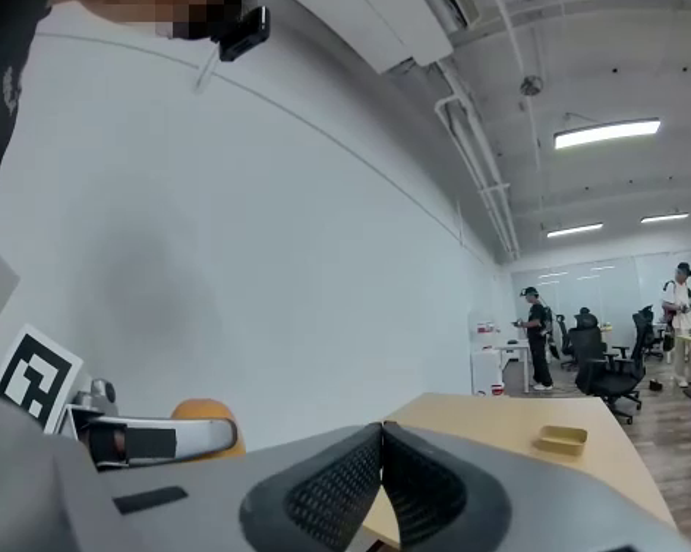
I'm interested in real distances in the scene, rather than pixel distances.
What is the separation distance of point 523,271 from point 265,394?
536.4 centimetres

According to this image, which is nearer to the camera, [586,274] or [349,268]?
[349,268]

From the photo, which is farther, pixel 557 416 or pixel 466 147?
pixel 466 147

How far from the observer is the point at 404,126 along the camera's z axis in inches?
69.89

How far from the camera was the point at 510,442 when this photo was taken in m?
0.457

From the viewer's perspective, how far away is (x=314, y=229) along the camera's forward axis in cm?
84.2

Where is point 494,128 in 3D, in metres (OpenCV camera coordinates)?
(1.764, -1.974, 2.213)

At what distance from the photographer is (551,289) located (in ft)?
11.374

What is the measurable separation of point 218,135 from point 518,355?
20.132 ft

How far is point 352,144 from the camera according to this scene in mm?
1129

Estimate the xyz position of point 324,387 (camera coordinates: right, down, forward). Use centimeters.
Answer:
(-8.4, 38.3, 71.3)

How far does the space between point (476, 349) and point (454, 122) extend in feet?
6.833

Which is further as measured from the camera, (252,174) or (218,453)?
(252,174)

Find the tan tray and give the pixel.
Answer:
(562, 439)

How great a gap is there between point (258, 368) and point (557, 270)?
5533 millimetres

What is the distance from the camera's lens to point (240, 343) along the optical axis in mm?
564

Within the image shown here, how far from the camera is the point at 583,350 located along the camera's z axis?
128.8 cm

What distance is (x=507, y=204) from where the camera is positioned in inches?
94.28
